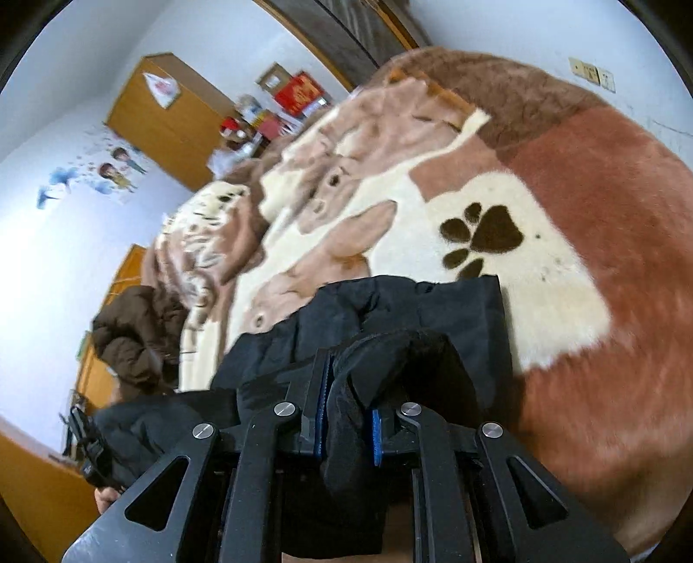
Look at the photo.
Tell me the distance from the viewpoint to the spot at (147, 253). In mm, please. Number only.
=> 1037
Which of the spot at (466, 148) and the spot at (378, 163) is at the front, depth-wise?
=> spot at (466, 148)
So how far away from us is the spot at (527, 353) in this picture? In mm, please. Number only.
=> 214
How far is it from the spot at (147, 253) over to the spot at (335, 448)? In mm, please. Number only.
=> 1388
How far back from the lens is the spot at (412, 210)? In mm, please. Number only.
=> 396
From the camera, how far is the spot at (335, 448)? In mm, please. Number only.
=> 73
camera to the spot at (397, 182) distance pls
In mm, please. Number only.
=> 455
